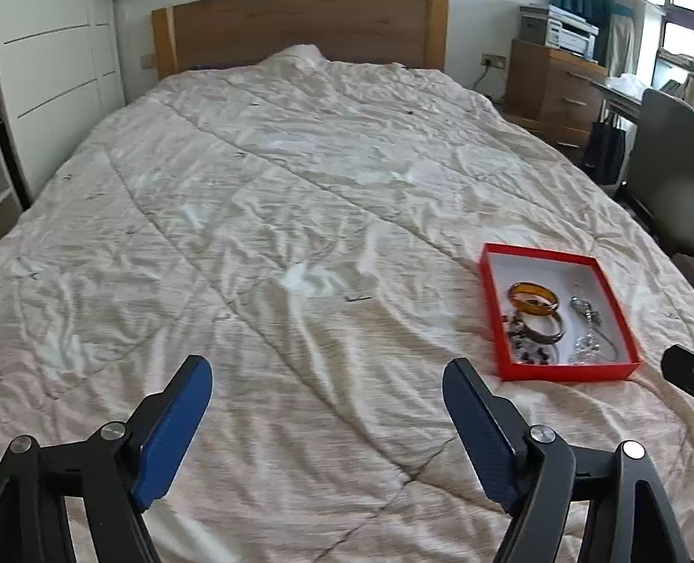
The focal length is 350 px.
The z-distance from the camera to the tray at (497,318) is 0.393 m.
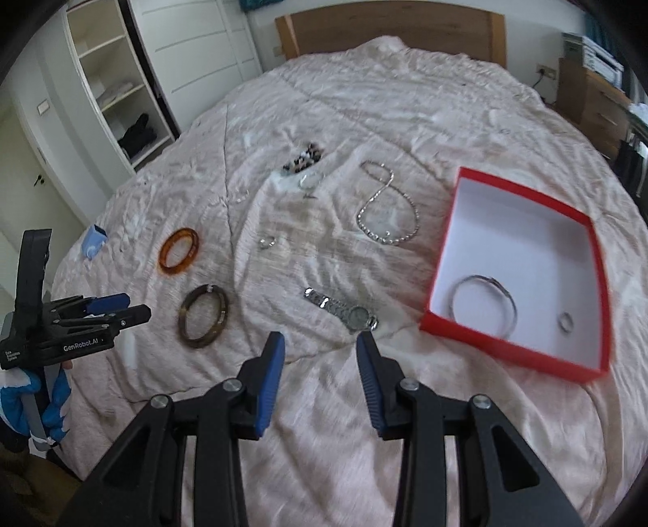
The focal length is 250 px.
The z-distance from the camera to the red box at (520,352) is 0.137 m.
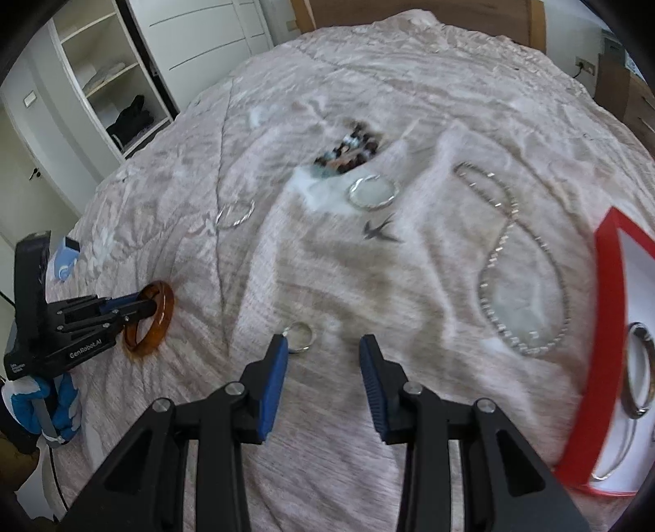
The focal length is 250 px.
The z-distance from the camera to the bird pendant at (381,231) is 0.154 m.
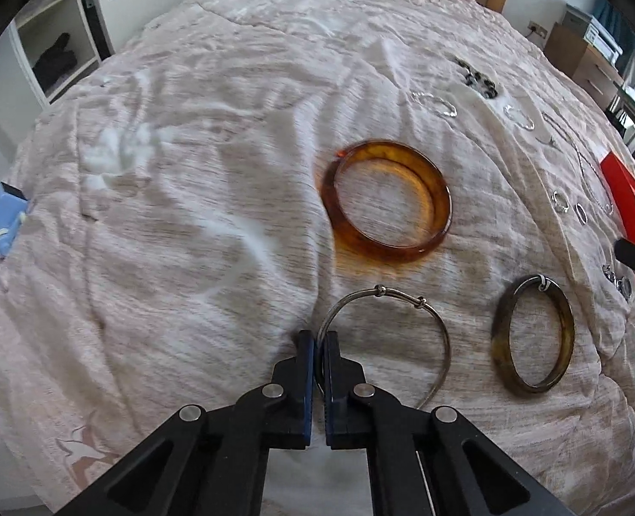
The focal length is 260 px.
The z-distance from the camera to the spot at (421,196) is 0.144 m.
